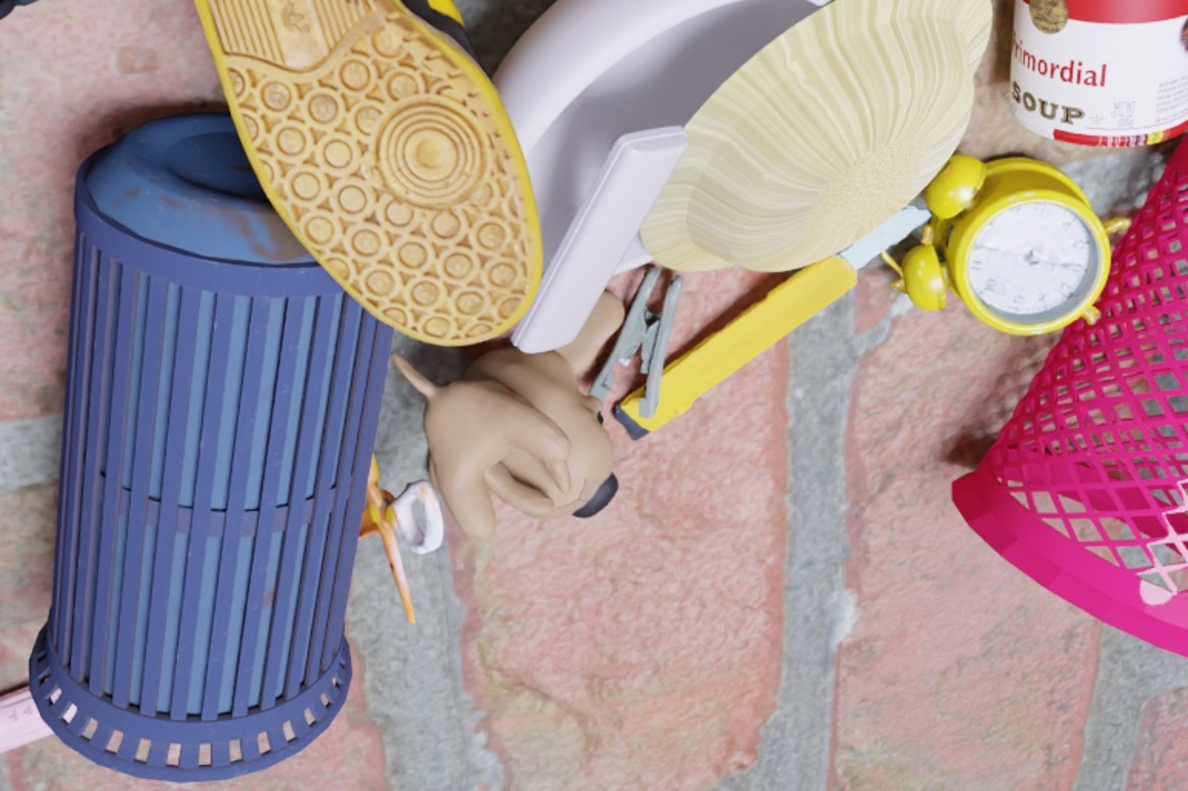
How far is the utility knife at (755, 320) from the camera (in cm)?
70.3
